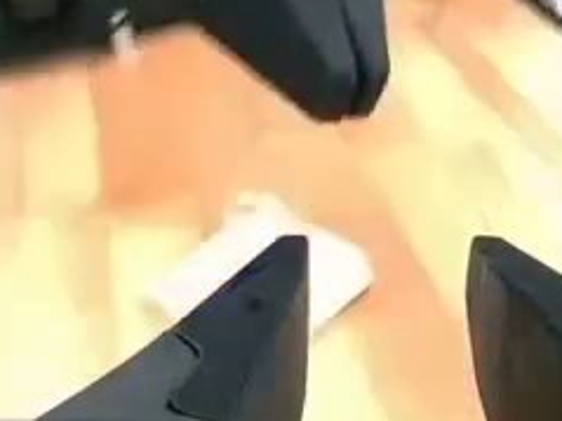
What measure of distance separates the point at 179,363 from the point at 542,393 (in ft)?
0.152

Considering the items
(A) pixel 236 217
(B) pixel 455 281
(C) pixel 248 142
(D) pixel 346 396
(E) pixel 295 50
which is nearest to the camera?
(E) pixel 295 50

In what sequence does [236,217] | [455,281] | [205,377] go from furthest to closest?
[236,217], [455,281], [205,377]

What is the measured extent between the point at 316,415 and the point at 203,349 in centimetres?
24.8

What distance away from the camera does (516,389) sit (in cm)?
10.0

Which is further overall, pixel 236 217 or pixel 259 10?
pixel 236 217

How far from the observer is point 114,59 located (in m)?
0.561

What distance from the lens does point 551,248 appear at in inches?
14.40

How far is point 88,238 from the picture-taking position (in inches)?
16.10

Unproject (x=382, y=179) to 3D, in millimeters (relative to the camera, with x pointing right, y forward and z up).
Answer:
(56, 420, 17)

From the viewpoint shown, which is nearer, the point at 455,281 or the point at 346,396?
the point at 346,396

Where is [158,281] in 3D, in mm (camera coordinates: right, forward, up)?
(-58, 371, -33)

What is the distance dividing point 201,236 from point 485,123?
0.605ft

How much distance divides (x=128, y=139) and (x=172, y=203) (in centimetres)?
7.5

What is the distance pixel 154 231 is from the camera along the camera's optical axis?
408 mm

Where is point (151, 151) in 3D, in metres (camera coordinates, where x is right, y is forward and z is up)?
(-0.078, 0.465, 0.036)

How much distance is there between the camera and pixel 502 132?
444 millimetres

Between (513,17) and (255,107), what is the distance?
21.6 cm

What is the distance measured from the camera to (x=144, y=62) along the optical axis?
1.813ft

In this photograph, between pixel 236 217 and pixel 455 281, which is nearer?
pixel 455 281

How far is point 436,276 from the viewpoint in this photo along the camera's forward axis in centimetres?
36.0

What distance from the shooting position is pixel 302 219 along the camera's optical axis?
15.76 inches

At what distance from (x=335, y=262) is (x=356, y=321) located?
0.028 m
